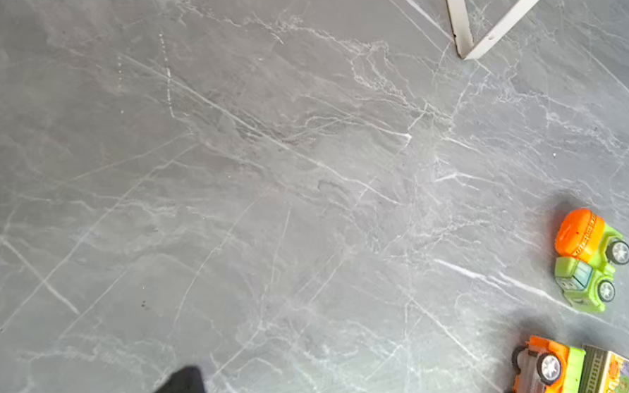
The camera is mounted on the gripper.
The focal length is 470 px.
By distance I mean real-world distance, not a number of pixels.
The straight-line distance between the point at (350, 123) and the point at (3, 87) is 6.0 inches.
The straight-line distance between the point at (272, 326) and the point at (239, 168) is 2.9 inches.
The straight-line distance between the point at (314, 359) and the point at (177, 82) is 5.7 inches.
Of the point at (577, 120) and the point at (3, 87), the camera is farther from the point at (577, 120).
